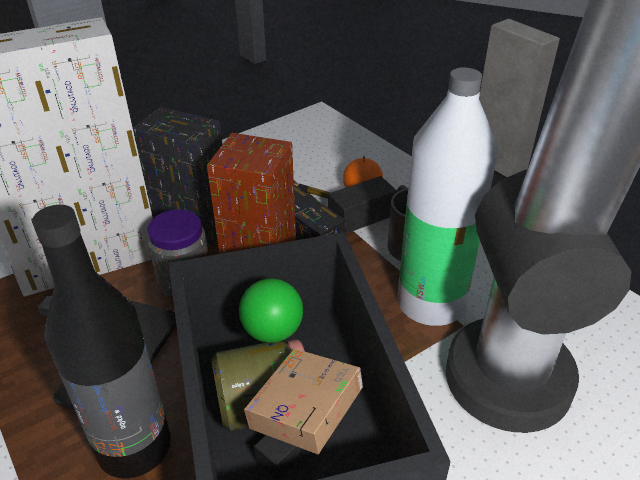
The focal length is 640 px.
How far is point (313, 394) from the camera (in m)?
0.57
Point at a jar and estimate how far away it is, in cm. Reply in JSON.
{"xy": [174, 243], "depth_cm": 75.5}
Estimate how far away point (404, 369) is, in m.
0.58
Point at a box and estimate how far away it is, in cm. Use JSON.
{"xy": [179, 163], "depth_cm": 81.8}
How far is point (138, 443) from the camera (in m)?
0.61
